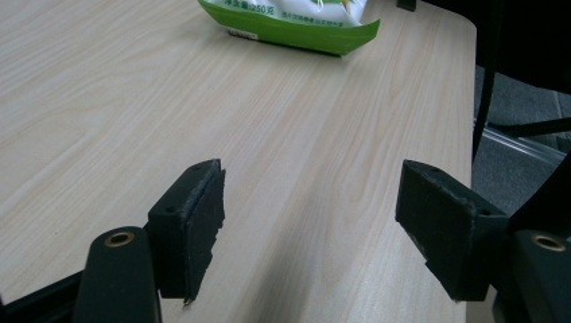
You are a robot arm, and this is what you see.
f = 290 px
### Range to the spot at pixel (66, 86) (cm)?
18.9 cm

### Find the real distance, not the image one, between the spot at pixel (434, 249) and the spot at pixel (66, 86). Answer in cm.
22.6 cm

### Is the spot at pixel (434, 249) or the spot at pixel (322, 275) the nearer one?
The spot at pixel (434, 249)

### Say the depth of the spot at pixel (432, 260). Answer in cm.
8.3 cm

### From where this photo was taken, how far away is the spot at pixel (554, 88) (cm)?
108.9 cm

### Is the camera more than 7.1 cm away from the spot at pixel (290, 183)?
Yes

### Please tell me the depth of the spot at pixel (234, 249) as seen from the camera. Answer in cm.
14.7 cm

